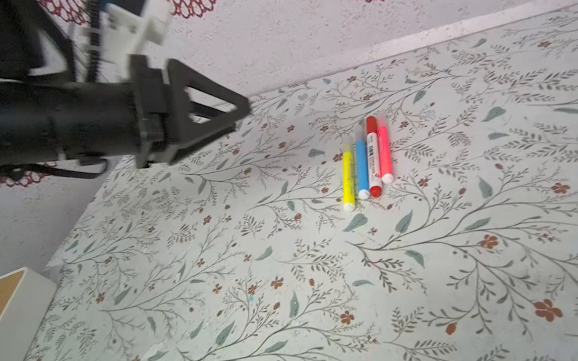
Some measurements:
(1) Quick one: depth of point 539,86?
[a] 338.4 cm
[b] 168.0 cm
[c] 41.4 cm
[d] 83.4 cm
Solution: [c] 41.4 cm
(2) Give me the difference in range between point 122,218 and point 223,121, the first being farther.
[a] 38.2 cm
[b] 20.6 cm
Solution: [a] 38.2 cm
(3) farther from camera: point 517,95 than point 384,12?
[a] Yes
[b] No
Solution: [b] No
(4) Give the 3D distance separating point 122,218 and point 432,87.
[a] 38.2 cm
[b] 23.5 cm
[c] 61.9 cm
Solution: [c] 61.9 cm
